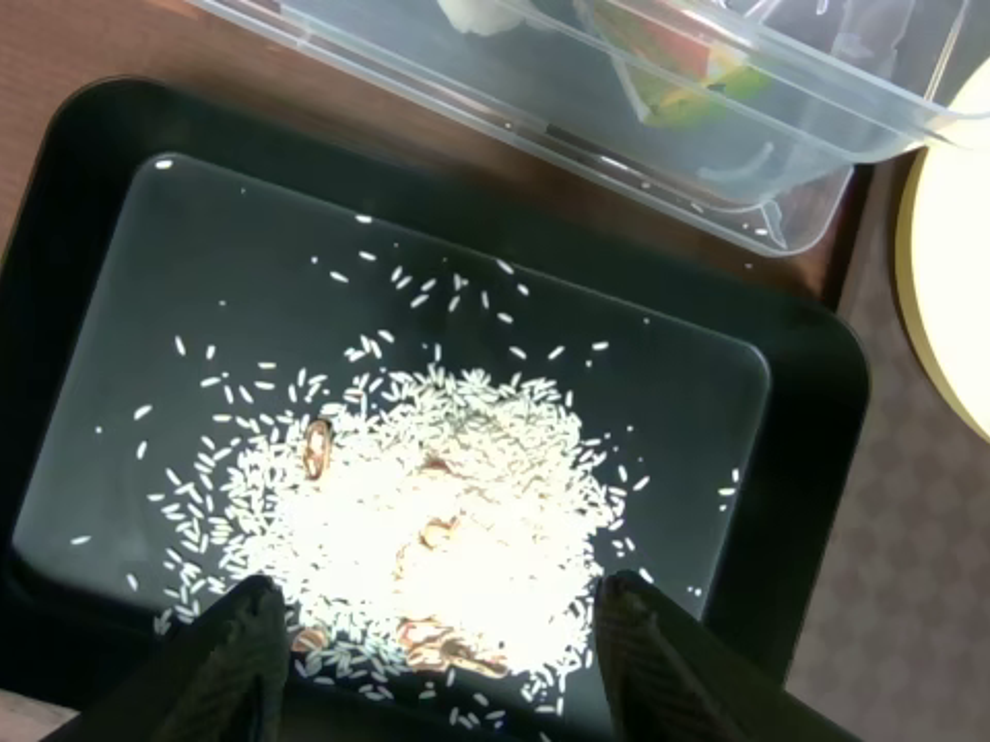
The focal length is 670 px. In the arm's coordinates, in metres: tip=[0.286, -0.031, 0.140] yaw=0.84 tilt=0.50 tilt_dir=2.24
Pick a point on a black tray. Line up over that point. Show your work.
Black tray: at (188, 209)
Where the gripper would land: (392, 482)
Offset right in the image ≈ -0.074 m
Offset up in the image ≈ 0.096 m
Image right, in the arm's axes = (cos(yaw), sin(yaw)) = (cos(0.84), sin(0.84)) = (0.667, 0.745)
Image up, in the arm's axes = (-sin(yaw), cos(yaw)) = (-0.745, 0.667)
Move = offset right × image right + offset up × image up = -0.074 × (0.667, 0.745) + 0.096 × (-0.745, 0.667) = (-0.121, 0.009) m
New position = tip + move = (0.286, -0.031) + (-0.121, 0.009) = (0.165, -0.022) m
Distance to move = √((-0.121)² + 0.009²) = 0.121 m
Lined up already (within 0.02 m)? 0.121 ≥ 0.02, so no
